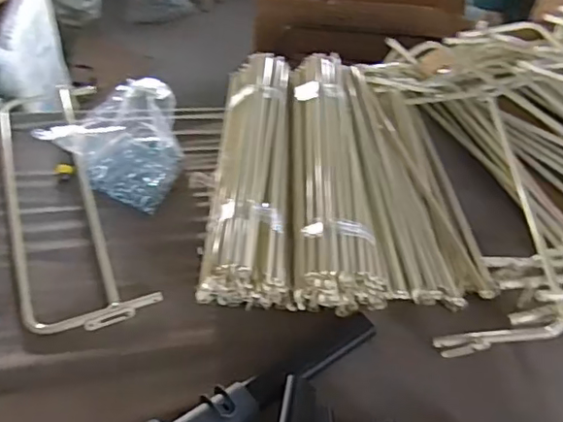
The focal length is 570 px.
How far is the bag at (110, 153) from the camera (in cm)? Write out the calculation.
Edges: (52, 126), (151, 214)
Actual size ~ 25.8 cm
Apparent size = sqrt((151 - 52)**2 + (214 - 126)**2) = 132 px
Depth = focal length * actual size / apparent size = 570 * 25.8 / 132 = 111.4 cm
